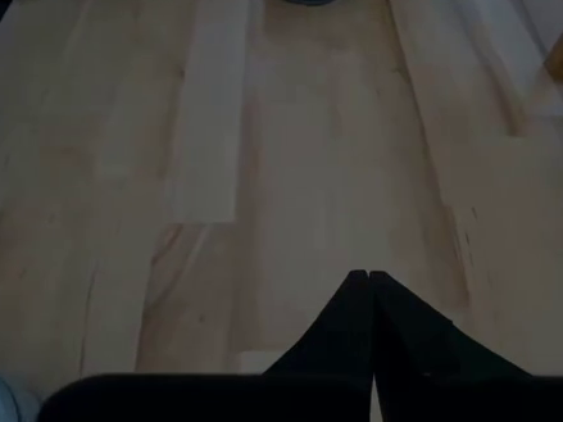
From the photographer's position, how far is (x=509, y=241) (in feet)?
0.843

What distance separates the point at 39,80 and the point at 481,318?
349mm

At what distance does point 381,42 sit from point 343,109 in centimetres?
9.8

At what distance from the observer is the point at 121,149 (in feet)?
0.966

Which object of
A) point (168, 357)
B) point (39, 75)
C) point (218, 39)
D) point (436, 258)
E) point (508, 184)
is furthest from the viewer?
point (218, 39)

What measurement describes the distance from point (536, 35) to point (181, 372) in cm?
43.1

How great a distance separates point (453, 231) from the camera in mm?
261

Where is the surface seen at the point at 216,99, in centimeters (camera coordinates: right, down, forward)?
(-4.8, -8.4, 32.4)

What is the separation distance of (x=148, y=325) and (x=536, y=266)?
0.234 m

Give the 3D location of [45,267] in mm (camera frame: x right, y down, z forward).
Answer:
(-129, 31, 247)

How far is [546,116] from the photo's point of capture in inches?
12.72

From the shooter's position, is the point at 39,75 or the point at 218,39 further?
the point at 218,39

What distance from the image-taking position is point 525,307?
0.763ft

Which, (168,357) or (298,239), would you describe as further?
(298,239)

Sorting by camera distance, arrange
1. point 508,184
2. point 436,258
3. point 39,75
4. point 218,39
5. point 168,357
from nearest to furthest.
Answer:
point 168,357, point 436,258, point 508,184, point 39,75, point 218,39

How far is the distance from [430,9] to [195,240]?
13.01 inches

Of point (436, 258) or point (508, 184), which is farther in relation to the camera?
point (508, 184)

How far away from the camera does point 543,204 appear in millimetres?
274

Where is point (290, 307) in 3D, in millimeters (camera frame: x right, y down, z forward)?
(6, 54, 234)

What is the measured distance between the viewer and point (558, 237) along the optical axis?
25.9cm

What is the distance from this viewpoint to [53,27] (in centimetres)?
36.5

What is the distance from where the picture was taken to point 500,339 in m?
0.222

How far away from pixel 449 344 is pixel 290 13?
15.15 inches
